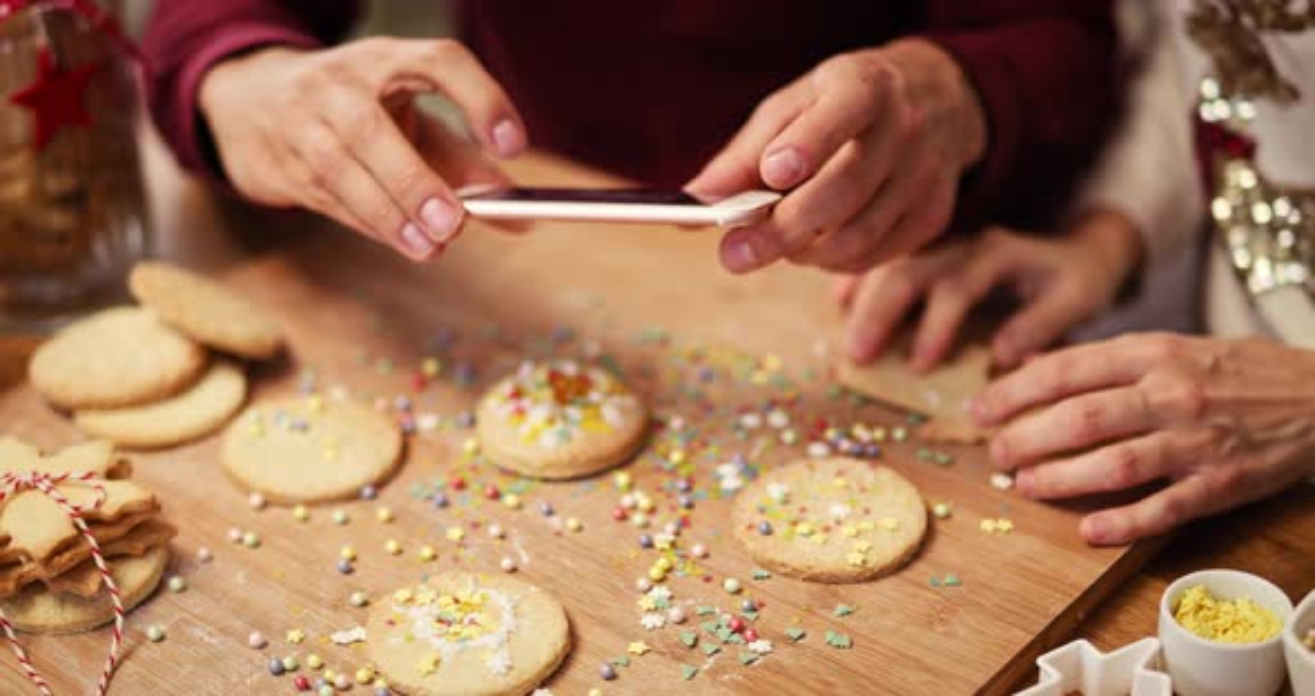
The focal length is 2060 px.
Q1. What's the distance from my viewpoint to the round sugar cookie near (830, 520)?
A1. 88.6 cm

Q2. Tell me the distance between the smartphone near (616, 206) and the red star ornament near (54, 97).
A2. 31.0 cm

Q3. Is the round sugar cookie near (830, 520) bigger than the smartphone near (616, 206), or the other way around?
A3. The smartphone

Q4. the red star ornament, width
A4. 4.1 cm

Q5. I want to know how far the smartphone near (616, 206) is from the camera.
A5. 84.4 cm

